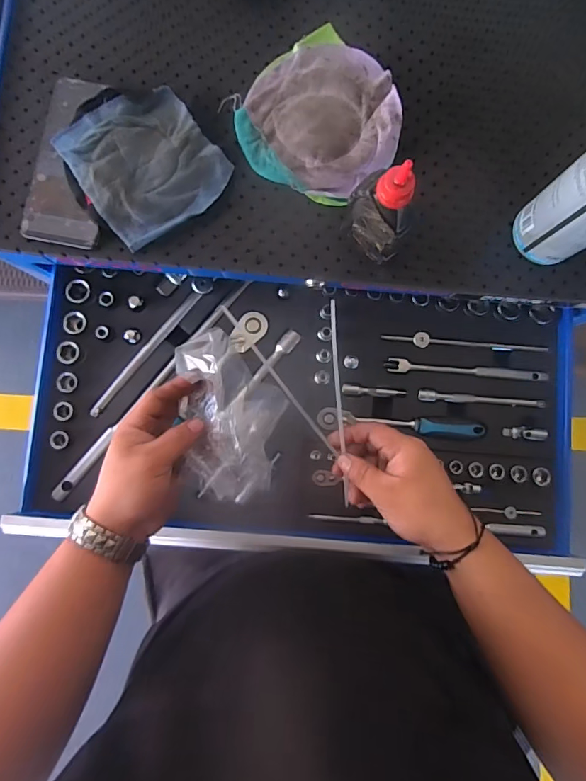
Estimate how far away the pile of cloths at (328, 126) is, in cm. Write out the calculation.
Endpoints: (368, 54), (267, 180)
Physical size ~ 15.9 cm
Size in the image = sqrt((368 - 267)**2 + (180 - 54)**2) = 161 px
Focal length ~ 440 px
Distance from the camera = focal length * physical size / size in the image = 440 * 15.9 / 161 = 43.5 cm
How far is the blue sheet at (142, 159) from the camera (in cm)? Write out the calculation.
Endpoints: (100, 100), (191, 219)
Physical size ~ 14.6 cm
Size in the image = sqrt((191 - 100)**2 + (219 - 100)**2) = 150 px
Distance from the camera = focal length * physical size / size in the image = 440 * 14.6 / 150 = 42.8 cm
